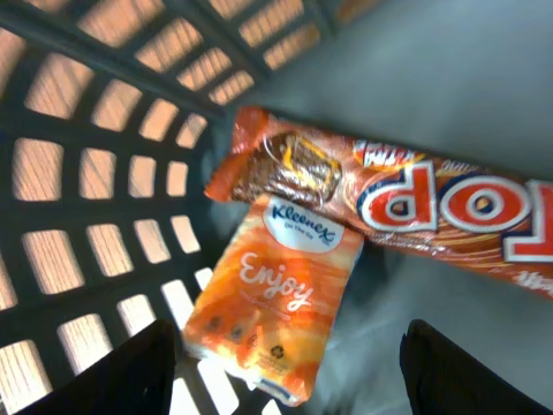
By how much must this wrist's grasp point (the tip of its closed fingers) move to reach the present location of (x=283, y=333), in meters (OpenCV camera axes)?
(0.001, 0.012, 0.041)

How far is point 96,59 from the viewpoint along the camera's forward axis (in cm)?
12.4

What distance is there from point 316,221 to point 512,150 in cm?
9.4

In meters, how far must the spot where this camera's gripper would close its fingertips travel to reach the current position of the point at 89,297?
0.074

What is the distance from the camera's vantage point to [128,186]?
160 mm

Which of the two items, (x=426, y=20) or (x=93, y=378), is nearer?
(x=93, y=378)

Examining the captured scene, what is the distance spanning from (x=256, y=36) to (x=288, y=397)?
138 mm

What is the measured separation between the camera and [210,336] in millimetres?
131

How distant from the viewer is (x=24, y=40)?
0.107m

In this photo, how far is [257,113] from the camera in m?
0.188

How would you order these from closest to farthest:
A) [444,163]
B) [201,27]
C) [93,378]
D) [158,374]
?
[93,378], [158,374], [201,27], [444,163]

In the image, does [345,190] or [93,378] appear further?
[345,190]

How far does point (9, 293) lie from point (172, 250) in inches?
2.80

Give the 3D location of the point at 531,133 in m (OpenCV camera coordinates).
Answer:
(0.113, -0.033, 0.161)

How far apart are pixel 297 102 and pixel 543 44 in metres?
0.111

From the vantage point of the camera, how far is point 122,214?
6.12 inches

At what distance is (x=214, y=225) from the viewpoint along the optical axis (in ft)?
0.677

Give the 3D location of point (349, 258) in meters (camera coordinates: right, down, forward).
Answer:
(0.031, 0.022, 0.157)

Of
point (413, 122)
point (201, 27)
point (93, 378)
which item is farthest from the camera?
point (413, 122)

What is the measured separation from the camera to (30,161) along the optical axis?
123 mm

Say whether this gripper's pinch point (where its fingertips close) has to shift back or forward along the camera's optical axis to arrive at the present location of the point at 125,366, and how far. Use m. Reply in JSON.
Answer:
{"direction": "back", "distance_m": 0.026}

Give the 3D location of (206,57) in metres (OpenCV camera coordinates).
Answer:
(-0.028, -0.060, 0.149)

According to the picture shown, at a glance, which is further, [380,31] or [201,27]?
[380,31]

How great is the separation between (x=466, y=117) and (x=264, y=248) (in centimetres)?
11.0

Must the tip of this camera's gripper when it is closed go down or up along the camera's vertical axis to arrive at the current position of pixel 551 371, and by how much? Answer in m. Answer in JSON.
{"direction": "down", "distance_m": 0.039}

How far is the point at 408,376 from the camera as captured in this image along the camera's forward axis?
9.0 cm

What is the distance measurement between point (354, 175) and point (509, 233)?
0.066 m
